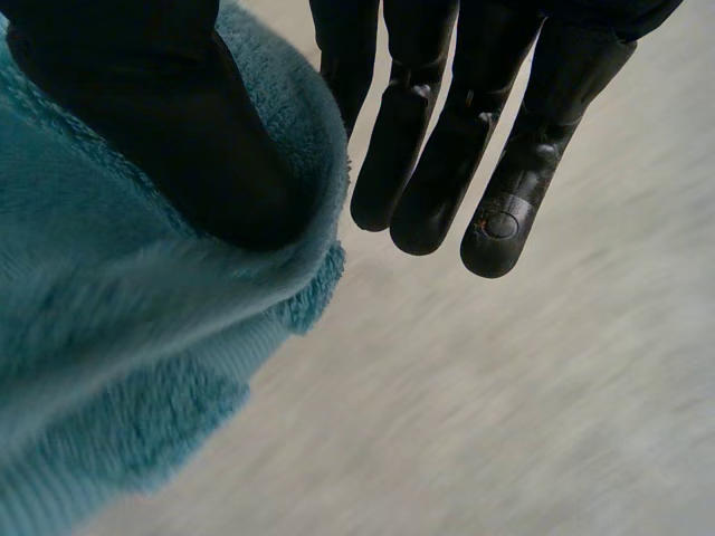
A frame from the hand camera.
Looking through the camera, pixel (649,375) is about 56.9 centimeters away.
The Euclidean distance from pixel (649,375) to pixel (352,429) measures 39.3 centimeters.
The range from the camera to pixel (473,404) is 56.9 centimeters.
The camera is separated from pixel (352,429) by 55.5 centimeters.
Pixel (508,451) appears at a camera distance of 56.7 centimeters.
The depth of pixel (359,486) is 54.8 centimeters.
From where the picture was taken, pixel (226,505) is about 53.2 centimeters away.
